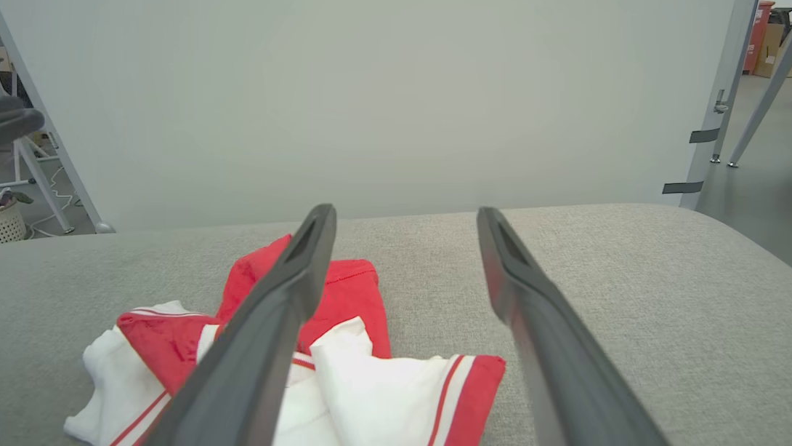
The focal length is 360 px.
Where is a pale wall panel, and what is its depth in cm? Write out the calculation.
Location: (365, 67)
Opposite edges: (31, 76), (714, 76)
Size in the image = 714 - 31 = 683 px
True size ≈ 115.4 cm
Depth = focal length × true size / size in the image = 360 × 115.4 / 683 = 60.8 cm
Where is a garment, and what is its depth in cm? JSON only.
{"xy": [344, 294], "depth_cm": 27.0}
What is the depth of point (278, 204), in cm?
69.2
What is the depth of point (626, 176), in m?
0.599
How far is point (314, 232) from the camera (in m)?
0.096
